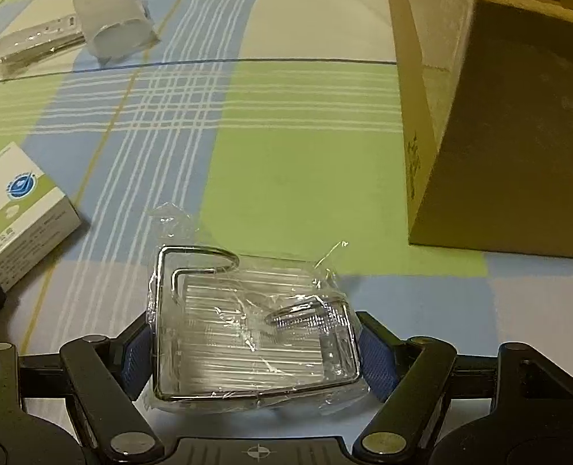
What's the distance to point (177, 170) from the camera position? Approximately 23.7 cm
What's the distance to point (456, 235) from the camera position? Approximately 19.3 cm
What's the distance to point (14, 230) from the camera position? Approximately 18.2 cm
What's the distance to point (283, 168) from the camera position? Approximately 23.5 cm
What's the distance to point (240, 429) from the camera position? Approximately 14.0 cm
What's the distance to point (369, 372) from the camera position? Approximately 11.5 cm
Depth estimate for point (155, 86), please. Approximately 28.2 cm
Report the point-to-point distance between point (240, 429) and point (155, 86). Approximately 23.6 cm
